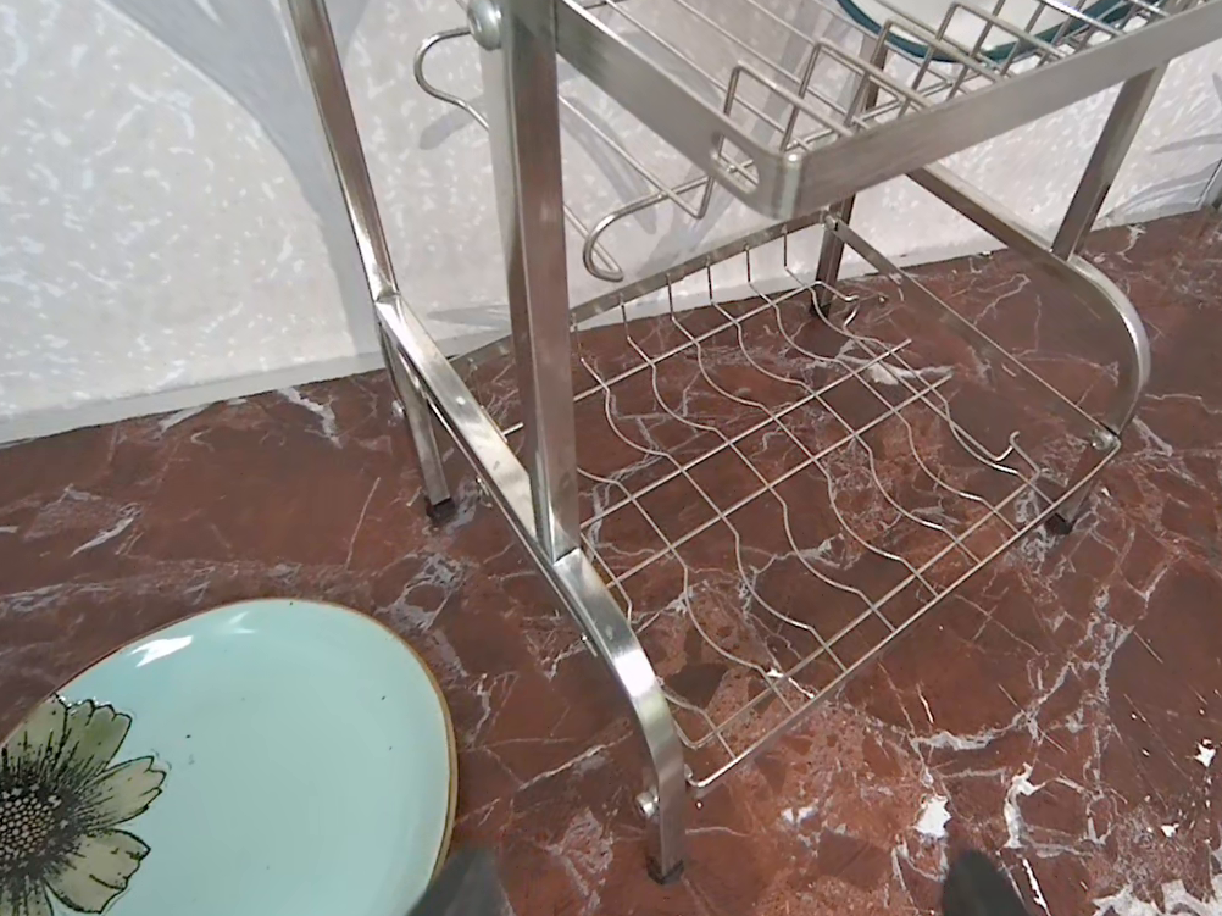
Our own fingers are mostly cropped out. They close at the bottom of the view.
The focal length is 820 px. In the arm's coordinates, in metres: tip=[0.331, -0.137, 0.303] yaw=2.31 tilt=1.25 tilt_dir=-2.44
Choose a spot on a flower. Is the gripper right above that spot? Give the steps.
Flower: at (34, 839)
Going straight down, the gripper lands: below the picture
Gap right in the picture: about -0.263 m
Gap up in the picture: about 0.103 m
Picture right, in the arm's axes = (cos(yaw), sin(yaw)) = (cos(2.31), sin(2.31)) = (-0.674, 0.739)
Picture up, in the arm's axes = (-sin(yaw), cos(yaw)) = (-0.739, -0.674)
Move = gap right * picture right + gap up * picture up = -0.263 * (-0.674, 0.739) + 0.103 * (-0.739, -0.674) = (0.101, -0.264) m
New position = tip + move = (0.331, -0.137) + (0.101, -0.264) = (0.432, -0.401) m
Length of the move = sqrt(0.101^2 + (-0.264)^2) = 0.283 m
Lined up (within 0.02 m)? 0.283 >= 0.02, so no
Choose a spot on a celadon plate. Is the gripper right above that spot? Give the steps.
Celadon plate: at (181, 859)
Going straight down, the gripper lands: below the picture
Gap right in the picture: about -0.203 m
Gap up in the picture: about 0.098 m
Picture right, in the arm's axes = (cos(yaw), sin(yaw)) = (cos(2.31), sin(2.31)) = (-0.674, 0.739)
Picture up, in the arm's axes = (-sin(yaw), cos(yaw)) = (-0.739, -0.674)
Move = gap right * picture right + gap up * picture up = -0.203 * (-0.674, 0.739) + 0.098 * (-0.739, -0.674) = (0.064, -0.216) m
New position = tip + move = (0.331, -0.137) + (0.064, -0.216) = (0.395, -0.353) m
Length of the move = sqrt(0.064^2 + (-0.216)^2) = 0.225 m
Lined up (within 0.02 m)? 0.225 >= 0.02, so no
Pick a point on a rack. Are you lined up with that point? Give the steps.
Rack: at (806, 473)
Going straight down, the gripper lands: below the picture
Gap right in the picture: about 0.081 m
Gap up in the picture: about 0.327 m
Picture right, in the arm's axes = (cos(yaw), sin(yaw)) = (cos(2.31), sin(2.31)) = (-0.674, 0.739)
Picture up, in the arm's axes = (-sin(yaw), cos(yaw)) = (-0.739, -0.674)
Move = gap right * picture right + gap up * picture up = 0.081 * (-0.674, 0.739) + 0.327 * (-0.739, -0.674) = (-0.296, -0.161) m
New position = tip + move = (0.331, -0.137) + (-0.296, -0.161) = (0.035, -0.298) m
Length of the move = sqrt((-0.296)^2 + (-0.161)^2) = 0.337 m
Lined up (within 0.02 m)? 0.337 >= 0.02, so no
